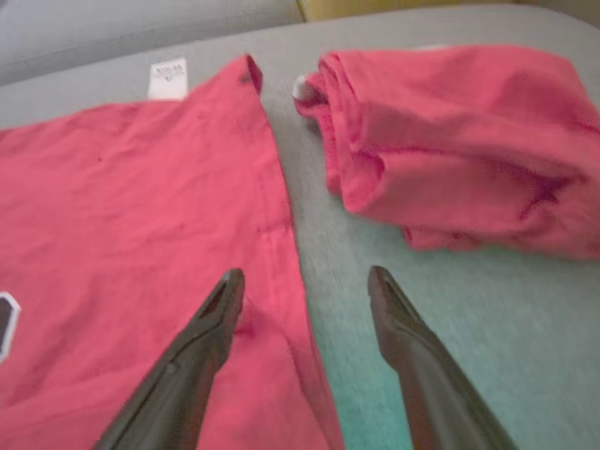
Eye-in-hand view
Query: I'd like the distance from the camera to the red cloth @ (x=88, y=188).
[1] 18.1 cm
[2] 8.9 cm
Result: [1] 18.1 cm
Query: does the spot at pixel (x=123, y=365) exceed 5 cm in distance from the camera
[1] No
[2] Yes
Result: [2] Yes
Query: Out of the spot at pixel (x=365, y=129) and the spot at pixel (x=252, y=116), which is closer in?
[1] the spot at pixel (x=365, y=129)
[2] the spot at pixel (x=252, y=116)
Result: [1] the spot at pixel (x=365, y=129)
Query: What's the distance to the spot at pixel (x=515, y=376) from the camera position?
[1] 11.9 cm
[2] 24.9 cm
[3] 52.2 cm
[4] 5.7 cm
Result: [1] 11.9 cm
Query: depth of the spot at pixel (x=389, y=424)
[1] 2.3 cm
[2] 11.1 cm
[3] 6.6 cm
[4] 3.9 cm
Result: [2] 11.1 cm
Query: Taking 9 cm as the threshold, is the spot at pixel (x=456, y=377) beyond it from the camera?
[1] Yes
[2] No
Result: [2] No
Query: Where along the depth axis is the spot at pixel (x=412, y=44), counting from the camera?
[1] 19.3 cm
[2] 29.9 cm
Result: [2] 29.9 cm
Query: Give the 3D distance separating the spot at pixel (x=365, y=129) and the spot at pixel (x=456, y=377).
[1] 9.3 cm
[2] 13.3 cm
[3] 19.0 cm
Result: [1] 9.3 cm
